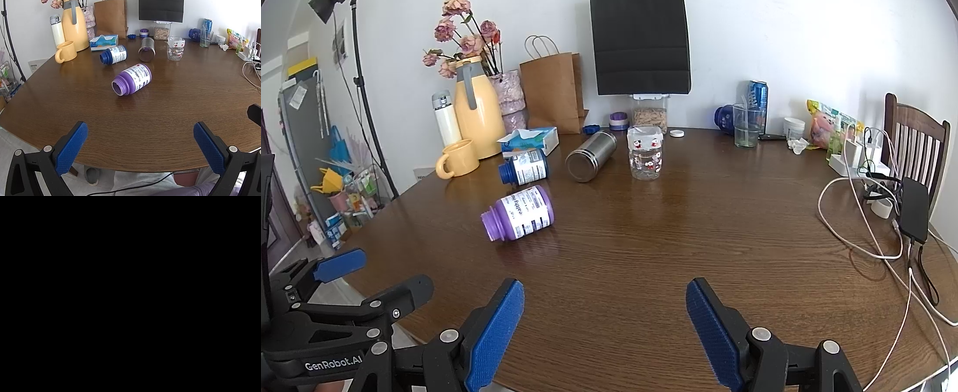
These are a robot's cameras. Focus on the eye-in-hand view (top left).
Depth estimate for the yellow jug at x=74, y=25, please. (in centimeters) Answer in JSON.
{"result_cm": 50.8}

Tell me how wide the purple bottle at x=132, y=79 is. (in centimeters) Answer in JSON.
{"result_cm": 6.1}

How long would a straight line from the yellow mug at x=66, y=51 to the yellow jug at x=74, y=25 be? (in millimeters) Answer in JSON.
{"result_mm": 147}

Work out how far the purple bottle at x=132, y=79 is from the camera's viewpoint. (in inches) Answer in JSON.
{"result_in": 11.8}

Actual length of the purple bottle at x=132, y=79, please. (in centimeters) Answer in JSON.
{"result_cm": 10.9}

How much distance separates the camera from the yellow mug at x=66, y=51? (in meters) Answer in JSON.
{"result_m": 0.484}

